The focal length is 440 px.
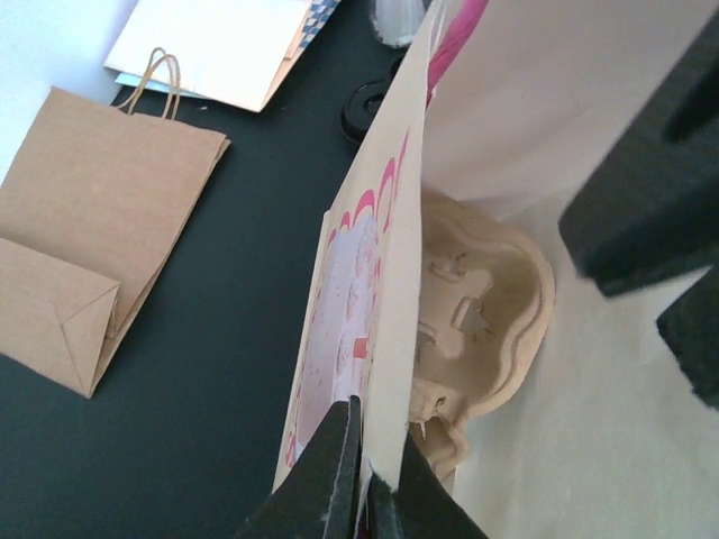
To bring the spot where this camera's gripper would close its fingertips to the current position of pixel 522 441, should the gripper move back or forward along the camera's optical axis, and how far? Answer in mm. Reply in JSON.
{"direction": "forward", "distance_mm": 139}

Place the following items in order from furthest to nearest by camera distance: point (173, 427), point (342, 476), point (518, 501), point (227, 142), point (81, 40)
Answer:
point (81, 40)
point (227, 142)
point (173, 427)
point (518, 501)
point (342, 476)

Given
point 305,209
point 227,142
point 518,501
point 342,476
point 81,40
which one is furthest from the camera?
point 81,40

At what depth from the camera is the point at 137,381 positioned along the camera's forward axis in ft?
1.366

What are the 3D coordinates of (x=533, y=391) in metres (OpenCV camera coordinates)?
(0.094, 0.066, 0.241)

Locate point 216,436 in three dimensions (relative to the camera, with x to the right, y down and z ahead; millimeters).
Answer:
(-125, 141, 377)

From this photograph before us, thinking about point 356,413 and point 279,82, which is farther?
point 279,82

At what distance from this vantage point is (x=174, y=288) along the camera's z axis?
0.447 metres

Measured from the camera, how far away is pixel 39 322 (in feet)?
1.463

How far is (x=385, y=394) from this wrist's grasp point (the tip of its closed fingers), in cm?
2.4

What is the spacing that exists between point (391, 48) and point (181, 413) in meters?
0.445

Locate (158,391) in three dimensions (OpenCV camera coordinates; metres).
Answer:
(-0.188, 0.111, 0.407)

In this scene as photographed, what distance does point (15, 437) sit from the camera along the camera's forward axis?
0.424m

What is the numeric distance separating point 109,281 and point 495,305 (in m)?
0.365

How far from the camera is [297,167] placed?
1.541ft

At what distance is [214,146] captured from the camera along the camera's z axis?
493mm

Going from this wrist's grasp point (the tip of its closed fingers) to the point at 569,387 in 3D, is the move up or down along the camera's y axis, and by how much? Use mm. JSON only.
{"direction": "down", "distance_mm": 28}

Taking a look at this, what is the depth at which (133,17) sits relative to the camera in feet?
1.938

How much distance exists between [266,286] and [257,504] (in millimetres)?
187

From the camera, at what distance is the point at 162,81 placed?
0.549 meters

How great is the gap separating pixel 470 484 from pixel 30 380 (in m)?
0.445

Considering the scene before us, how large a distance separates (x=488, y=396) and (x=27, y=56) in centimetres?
63.1

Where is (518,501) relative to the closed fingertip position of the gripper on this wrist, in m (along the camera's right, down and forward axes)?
(0.081, 0.086, 0.132)

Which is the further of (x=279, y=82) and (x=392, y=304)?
(x=279, y=82)

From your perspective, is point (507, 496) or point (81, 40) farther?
point (81, 40)

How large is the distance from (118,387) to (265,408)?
15.6cm

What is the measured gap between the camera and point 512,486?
23.1 centimetres
